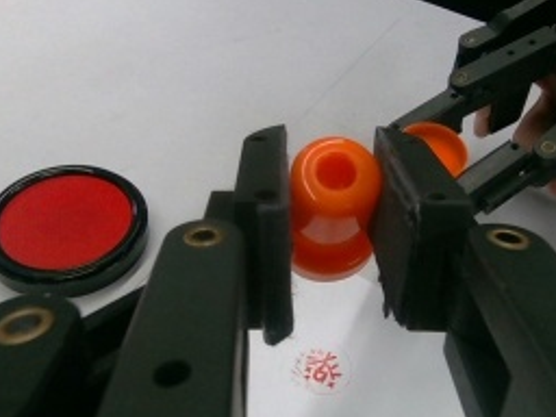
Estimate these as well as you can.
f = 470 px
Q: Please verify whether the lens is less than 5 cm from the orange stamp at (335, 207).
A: Nope.
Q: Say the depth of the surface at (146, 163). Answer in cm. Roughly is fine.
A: Around 26 cm.
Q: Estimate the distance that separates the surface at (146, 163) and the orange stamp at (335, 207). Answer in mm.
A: Around 182 mm.
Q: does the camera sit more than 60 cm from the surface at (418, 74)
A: Nope.
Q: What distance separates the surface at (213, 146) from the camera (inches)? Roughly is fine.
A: Around 11 in.
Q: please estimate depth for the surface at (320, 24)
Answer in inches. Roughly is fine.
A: Around 16 in.
